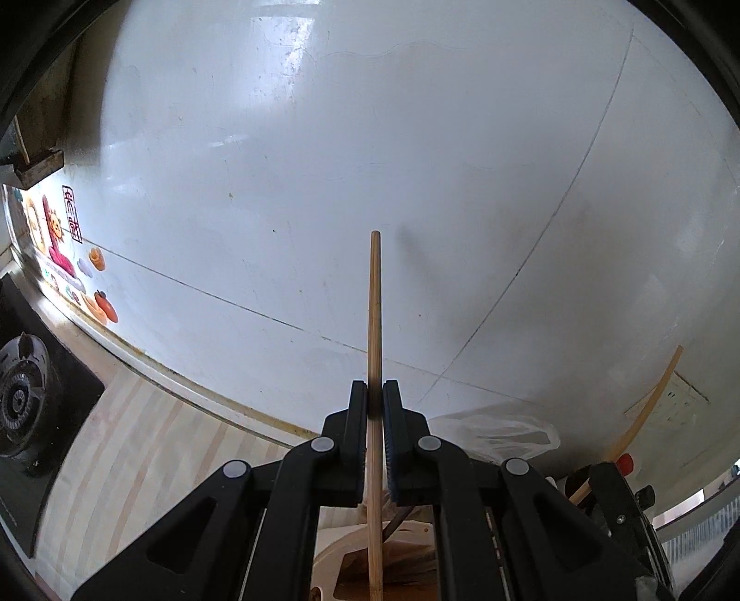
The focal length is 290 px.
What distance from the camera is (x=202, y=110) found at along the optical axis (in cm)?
11.6

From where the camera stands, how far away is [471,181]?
12.7 centimetres

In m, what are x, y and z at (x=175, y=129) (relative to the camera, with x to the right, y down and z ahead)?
(-0.125, -0.116, 0.124)

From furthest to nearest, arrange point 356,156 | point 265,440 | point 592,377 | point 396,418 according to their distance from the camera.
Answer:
point 265,440, point 592,377, point 356,156, point 396,418

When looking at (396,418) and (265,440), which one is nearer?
(396,418)

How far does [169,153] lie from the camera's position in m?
0.134

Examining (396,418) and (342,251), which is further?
(342,251)

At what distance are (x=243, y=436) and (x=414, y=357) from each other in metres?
0.271

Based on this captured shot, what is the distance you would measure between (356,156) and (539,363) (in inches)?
7.75

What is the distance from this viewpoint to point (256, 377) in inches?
10.60

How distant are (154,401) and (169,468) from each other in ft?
0.340

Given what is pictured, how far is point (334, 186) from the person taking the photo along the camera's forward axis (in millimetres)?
141

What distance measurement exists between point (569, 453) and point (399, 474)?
37.9 cm

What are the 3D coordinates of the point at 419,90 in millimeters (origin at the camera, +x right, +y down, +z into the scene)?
(24, -102, 103)

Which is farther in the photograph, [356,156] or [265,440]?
[265,440]

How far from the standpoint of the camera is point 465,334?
0.188m

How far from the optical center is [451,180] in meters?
0.128

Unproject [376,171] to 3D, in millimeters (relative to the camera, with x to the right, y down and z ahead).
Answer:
(4, -69, 132)

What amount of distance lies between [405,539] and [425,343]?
0.139 metres

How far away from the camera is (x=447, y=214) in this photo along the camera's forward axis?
0.140 metres

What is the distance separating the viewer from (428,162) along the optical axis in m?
0.125

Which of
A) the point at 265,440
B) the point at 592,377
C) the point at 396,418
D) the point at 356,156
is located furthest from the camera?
the point at 265,440

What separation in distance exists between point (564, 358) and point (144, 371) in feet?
1.694
